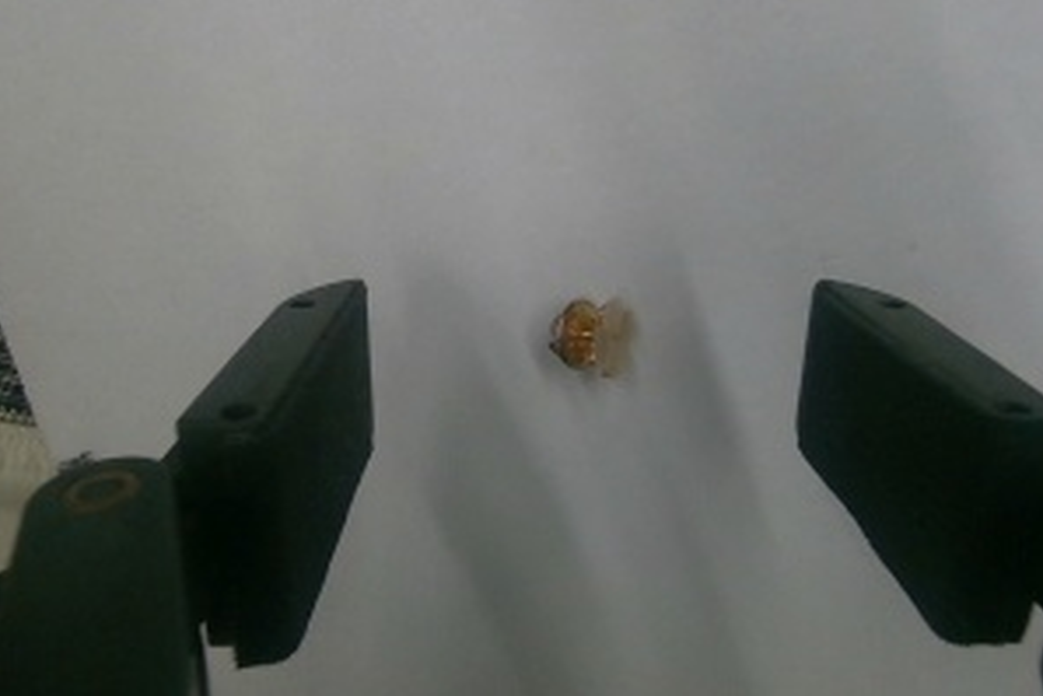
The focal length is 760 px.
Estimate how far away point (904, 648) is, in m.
0.12
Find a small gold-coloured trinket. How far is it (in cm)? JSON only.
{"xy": [593, 327], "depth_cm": 12.3}
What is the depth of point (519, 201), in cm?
12.5
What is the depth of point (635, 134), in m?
0.12
